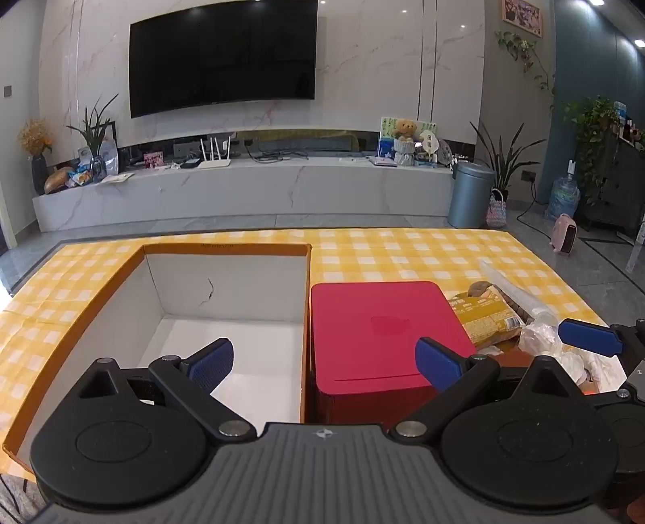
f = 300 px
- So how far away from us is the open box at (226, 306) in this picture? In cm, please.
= 36.1
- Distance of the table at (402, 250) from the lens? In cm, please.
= 56.0
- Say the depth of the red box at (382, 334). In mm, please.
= 209
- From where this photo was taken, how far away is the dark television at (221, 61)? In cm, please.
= 137.5
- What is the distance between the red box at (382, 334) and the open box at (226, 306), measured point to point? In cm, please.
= 22.3
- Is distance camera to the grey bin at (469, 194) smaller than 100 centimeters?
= no
